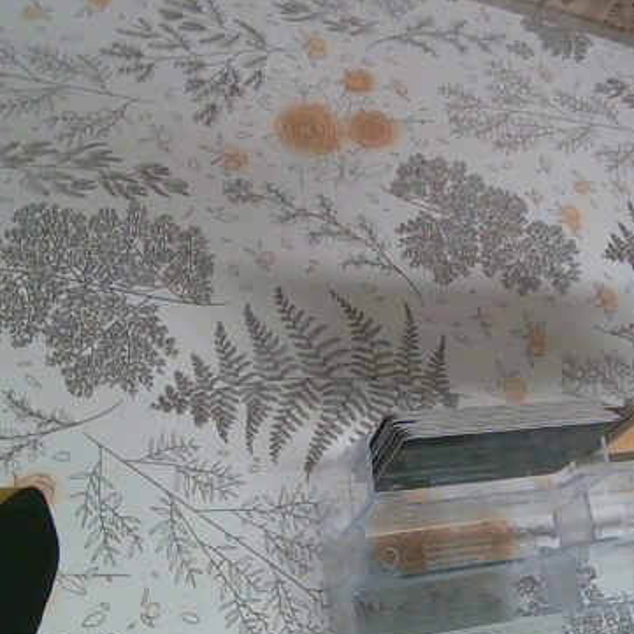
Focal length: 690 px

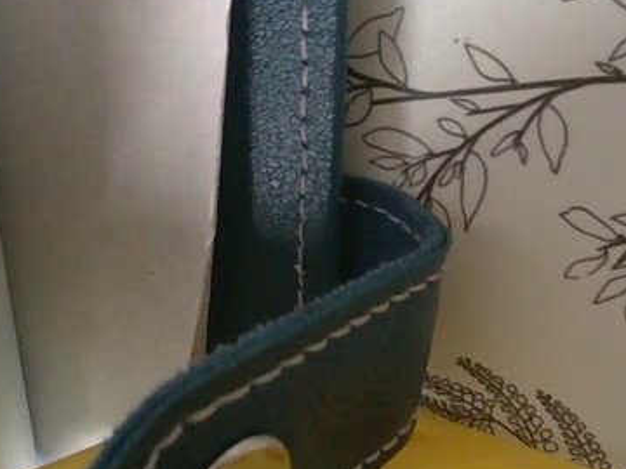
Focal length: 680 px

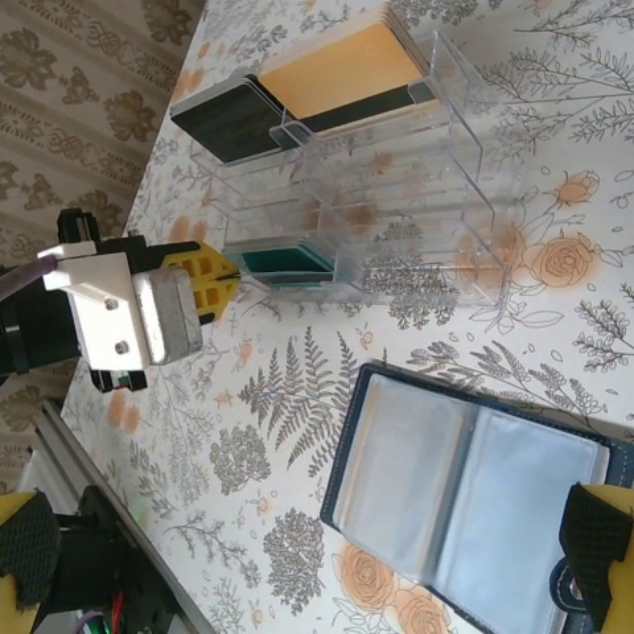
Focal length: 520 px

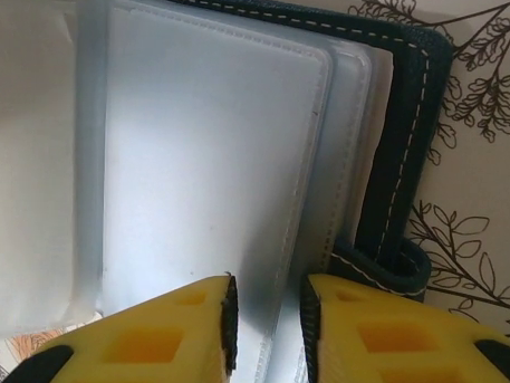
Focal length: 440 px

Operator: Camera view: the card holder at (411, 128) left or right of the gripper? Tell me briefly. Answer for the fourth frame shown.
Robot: Right, no doubt.
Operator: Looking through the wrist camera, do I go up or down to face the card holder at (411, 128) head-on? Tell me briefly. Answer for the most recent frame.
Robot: That's a move up.
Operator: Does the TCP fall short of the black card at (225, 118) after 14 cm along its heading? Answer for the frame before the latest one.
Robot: yep
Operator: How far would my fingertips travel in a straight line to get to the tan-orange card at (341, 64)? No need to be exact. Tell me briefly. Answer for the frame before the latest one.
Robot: I estimate 22 cm.
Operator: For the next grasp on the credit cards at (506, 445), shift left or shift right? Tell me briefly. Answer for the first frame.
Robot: Looks like right.
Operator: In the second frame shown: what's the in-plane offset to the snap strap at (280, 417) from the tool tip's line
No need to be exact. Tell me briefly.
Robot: The move is 0 cm to the left and 3 cm up.
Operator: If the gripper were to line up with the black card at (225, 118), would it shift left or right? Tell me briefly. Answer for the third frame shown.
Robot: Left, no doubt.
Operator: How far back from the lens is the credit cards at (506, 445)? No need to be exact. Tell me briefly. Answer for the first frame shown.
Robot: The depth is 25 cm.
